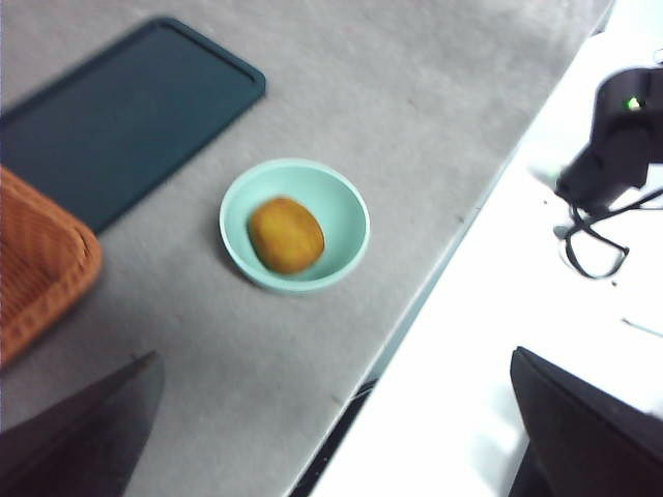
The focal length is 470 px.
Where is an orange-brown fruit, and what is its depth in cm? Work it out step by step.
Pixel: (287, 234)
Opposite edges: (268, 200), (303, 269)
Span in the image = sqrt((303 - 268)^2 + (269 - 200)^2) = 77 px
True span: about 6.9 cm
Distance from the camera = focal length * true span / span in the image = 470 * 6.9 / 77 = 42.1 cm
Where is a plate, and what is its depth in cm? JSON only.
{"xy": [124, 113], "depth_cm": 46.8}
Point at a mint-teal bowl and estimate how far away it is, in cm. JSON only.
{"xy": [349, 202], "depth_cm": 41.7}
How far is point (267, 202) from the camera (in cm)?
40.8
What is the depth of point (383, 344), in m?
0.40
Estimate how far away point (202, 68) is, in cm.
51.5
